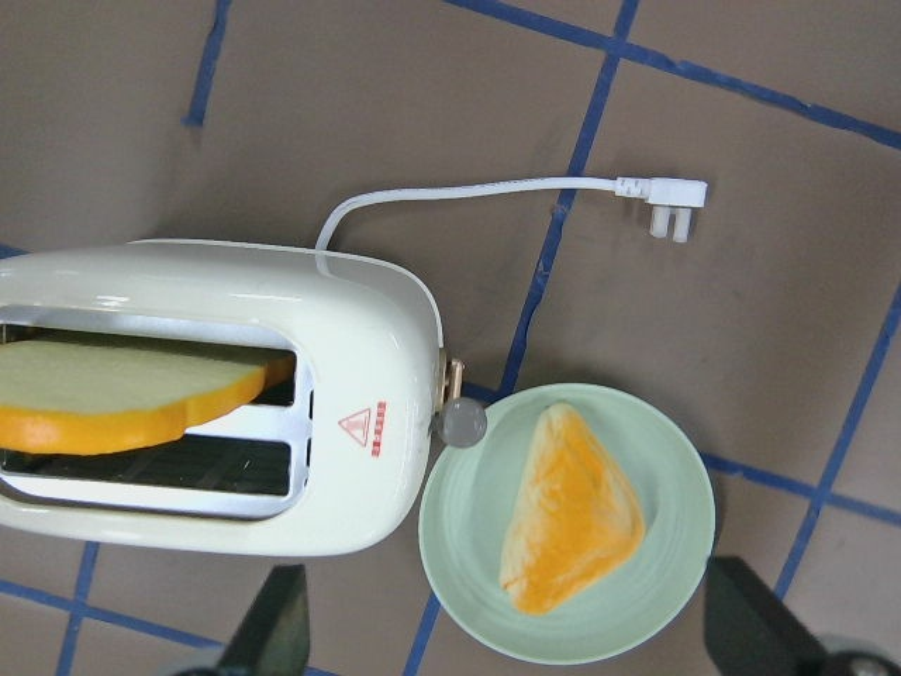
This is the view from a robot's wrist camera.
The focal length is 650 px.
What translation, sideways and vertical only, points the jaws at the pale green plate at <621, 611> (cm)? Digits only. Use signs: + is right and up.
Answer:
10.5, -16.2
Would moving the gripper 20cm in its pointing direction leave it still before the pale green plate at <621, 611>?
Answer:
Yep
